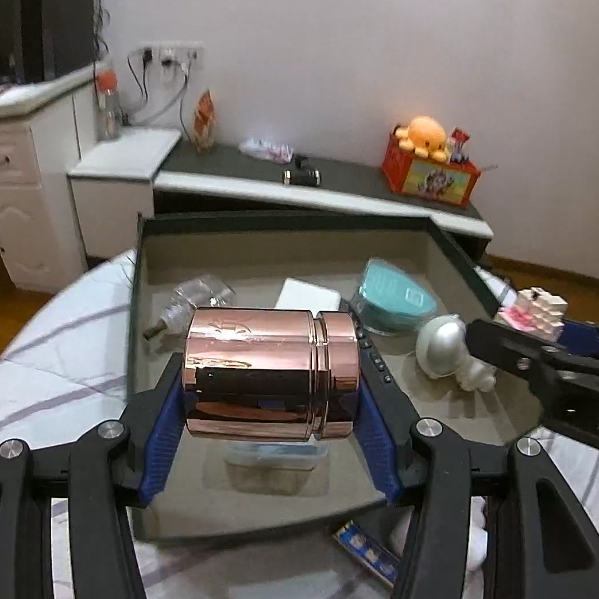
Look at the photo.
### Do you know how wide the rose-gold metal can seen at 262,374 is?
(A) 5.0 cm
(B) 9.9 cm
(C) 19.7 cm
A

### How far away from the viewer does the rose-gold metal can seen at 262,374 sit?
(A) 13.6 cm
(B) 9.6 cm
B

